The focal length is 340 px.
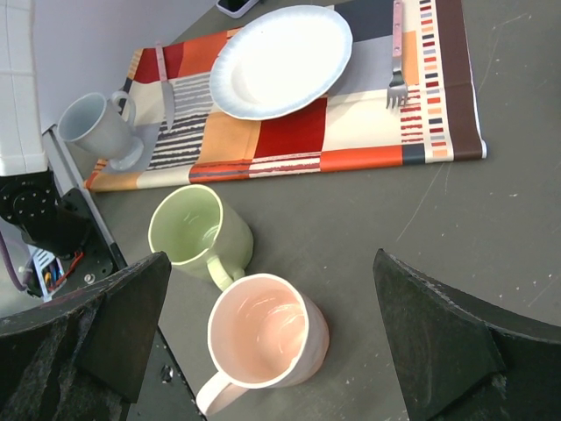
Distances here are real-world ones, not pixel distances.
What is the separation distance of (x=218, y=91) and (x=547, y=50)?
0.402 metres

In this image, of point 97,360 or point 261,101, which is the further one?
point 261,101

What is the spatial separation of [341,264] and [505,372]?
0.974ft

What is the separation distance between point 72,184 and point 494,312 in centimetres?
64.3

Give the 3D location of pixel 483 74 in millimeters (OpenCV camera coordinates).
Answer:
(238, -163, 398)

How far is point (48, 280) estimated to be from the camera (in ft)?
1.624

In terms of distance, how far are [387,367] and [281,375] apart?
114 mm

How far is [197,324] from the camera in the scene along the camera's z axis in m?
0.389

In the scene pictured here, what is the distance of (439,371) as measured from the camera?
0.300 ft

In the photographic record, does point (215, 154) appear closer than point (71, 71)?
Yes

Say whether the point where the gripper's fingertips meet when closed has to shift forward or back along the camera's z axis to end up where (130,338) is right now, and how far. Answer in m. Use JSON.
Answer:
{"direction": "back", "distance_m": 0.039}

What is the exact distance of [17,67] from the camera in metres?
0.362

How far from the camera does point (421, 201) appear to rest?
1.180ft

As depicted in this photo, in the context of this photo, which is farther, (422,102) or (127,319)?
(422,102)

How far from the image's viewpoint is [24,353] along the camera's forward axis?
6.4cm

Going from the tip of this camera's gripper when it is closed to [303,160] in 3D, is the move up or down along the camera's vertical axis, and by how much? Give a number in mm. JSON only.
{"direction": "up", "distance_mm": 84}

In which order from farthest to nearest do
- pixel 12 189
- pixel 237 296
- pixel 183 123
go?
pixel 183 123
pixel 12 189
pixel 237 296

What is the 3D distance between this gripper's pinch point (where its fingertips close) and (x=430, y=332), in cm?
7.1

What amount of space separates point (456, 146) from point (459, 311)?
0.322 metres

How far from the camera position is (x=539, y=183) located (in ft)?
1.073

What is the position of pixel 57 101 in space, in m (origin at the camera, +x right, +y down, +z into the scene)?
(-0.430, -0.216, 0.654)

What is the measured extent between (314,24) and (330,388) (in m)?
0.465

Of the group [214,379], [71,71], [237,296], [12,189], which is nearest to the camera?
[214,379]

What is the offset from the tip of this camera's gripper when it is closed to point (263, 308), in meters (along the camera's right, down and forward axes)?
(-0.013, 0.072, 0.185)

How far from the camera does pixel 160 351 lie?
1.275 feet

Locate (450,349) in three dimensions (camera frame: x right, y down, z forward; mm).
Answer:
(43, 34, 86)

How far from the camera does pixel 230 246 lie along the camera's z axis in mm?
348
